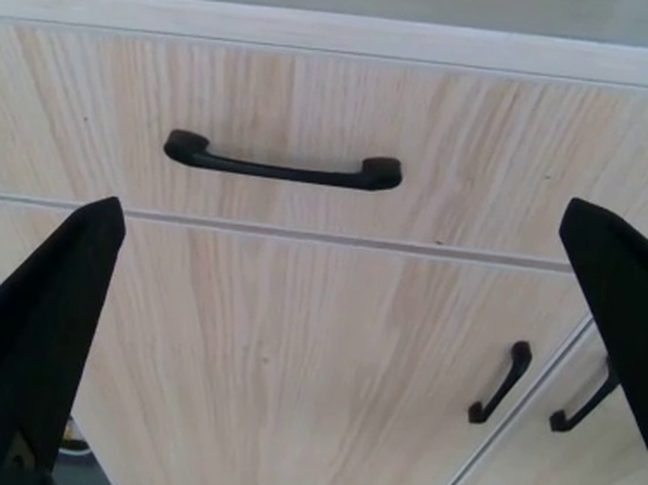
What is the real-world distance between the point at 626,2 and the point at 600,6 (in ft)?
0.052

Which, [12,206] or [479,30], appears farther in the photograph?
[12,206]

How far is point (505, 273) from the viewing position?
358mm

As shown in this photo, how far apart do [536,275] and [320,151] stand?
6.37 inches

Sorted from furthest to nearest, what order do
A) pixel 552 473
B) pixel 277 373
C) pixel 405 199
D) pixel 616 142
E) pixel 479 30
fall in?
pixel 552 473, pixel 277 373, pixel 405 199, pixel 616 142, pixel 479 30

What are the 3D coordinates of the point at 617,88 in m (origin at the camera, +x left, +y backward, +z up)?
(-0.127, -0.252, 0.067)

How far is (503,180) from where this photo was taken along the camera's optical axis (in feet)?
0.978

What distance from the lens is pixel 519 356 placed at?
1.396 ft

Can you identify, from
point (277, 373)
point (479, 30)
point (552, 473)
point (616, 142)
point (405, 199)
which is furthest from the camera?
point (552, 473)

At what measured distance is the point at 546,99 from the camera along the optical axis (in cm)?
25.9

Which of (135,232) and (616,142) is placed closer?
(616,142)

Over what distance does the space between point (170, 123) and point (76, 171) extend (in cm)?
7.2

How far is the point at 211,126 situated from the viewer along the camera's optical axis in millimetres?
285

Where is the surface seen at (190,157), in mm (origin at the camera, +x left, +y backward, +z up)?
(67, -287, 43)

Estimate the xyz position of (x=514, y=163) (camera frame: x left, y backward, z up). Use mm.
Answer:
(-95, -289, 40)

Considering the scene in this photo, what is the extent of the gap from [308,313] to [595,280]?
12.07 inches

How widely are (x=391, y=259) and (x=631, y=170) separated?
138 millimetres

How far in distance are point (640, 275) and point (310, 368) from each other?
395 mm

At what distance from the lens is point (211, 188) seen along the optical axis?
0.322 metres

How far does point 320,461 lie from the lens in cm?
64.3

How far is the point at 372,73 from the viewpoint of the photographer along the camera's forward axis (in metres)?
0.254

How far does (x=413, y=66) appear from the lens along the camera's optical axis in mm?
250

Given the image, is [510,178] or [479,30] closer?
[479,30]
